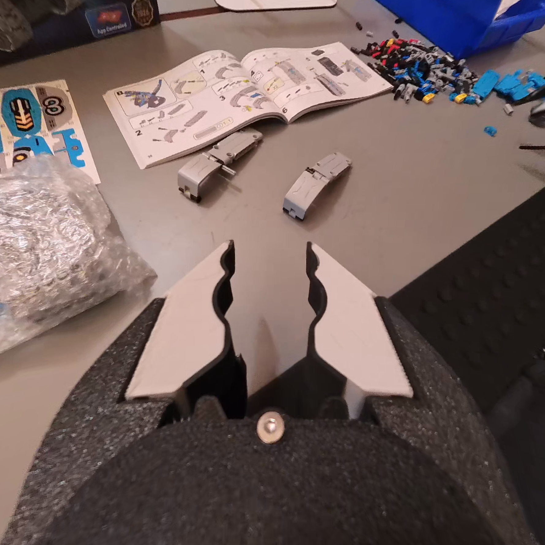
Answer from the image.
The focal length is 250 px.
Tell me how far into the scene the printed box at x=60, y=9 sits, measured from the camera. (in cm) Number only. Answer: 27.8
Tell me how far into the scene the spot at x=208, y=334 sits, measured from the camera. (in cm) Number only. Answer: 7.8
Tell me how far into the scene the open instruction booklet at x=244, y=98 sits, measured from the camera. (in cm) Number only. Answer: 27.8
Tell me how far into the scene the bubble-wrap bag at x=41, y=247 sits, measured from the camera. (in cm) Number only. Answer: 16.2
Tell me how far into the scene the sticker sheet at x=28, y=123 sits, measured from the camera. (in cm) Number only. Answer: 25.7
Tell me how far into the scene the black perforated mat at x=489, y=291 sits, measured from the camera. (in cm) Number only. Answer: 21.5
